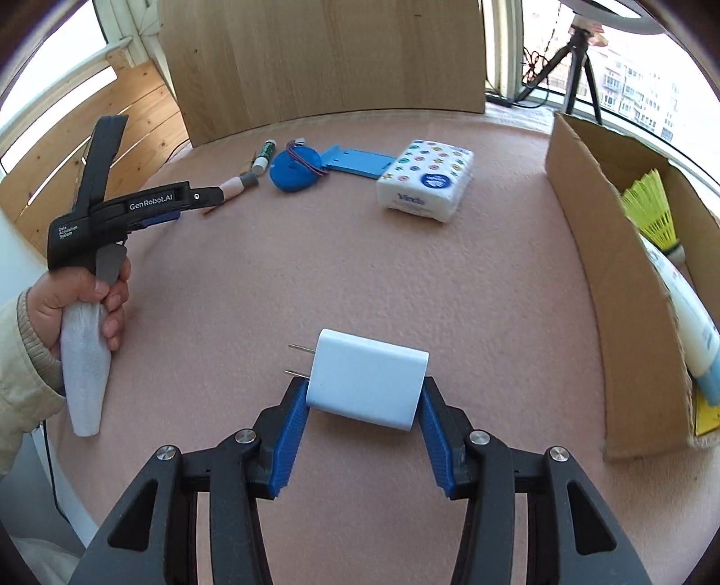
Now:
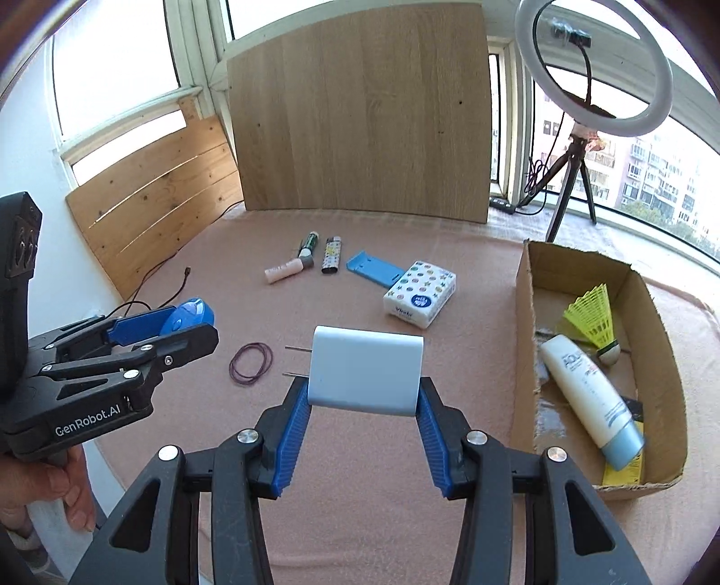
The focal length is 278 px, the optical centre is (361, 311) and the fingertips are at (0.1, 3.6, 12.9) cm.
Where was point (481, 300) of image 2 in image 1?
[510, 189]
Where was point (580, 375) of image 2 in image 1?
[669, 277]
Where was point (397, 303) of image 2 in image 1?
[399, 188]
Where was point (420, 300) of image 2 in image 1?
[435, 180]
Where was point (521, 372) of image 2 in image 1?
[601, 275]
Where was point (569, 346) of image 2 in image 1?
[645, 241]
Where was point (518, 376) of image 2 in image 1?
[593, 282]
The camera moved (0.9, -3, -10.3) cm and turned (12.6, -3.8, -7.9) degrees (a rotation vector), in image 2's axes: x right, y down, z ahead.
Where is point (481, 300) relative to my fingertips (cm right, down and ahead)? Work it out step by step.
In image 1: (510, 189)
Lens distortion: too large to triangulate
Depth ≈ 30.2 cm
Right of the camera ≈ 14.0 cm
Down from the camera ≈ -1.2 cm
Offset = (right, down, depth) − fingertips = (14.0, -1.2, 30.2) − (0.1, 3.6, 12.9) = (13.9, -4.8, 17.3) cm
Between the fingers? no
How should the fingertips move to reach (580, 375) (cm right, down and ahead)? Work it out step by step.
In image 1: (669, 277)
Lens distortion: too large to triangulate
Depth ≈ 17.8 cm
Right of the camera ≈ 18.8 cm
Down from the camera ≈ 5.4 cm
Offset = (right, down, depth) − fingertips = (18.8, 5.4, 17.8) − (0.1, 3.6, 12.9) = (18.7, 1.8, 4.9) cm
Between the fingers? no
